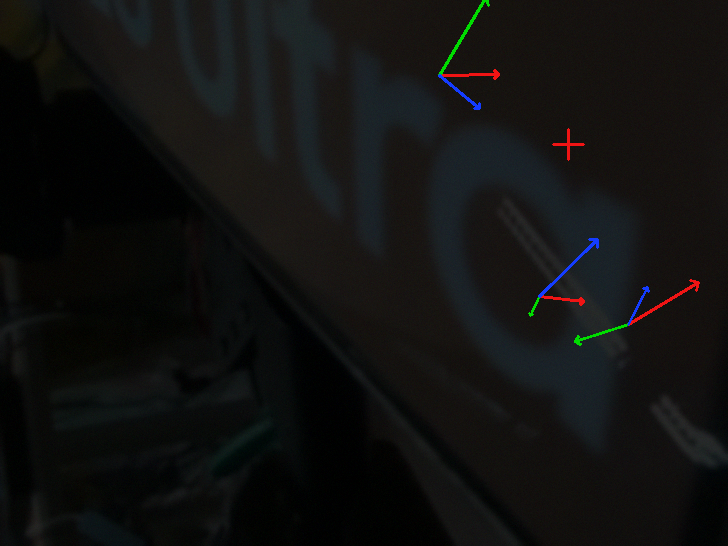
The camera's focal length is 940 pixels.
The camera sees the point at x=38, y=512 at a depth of 142.2 centimetres.
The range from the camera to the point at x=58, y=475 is 146.9 centimetres.
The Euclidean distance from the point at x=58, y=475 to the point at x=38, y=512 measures 6.8 centimetres.
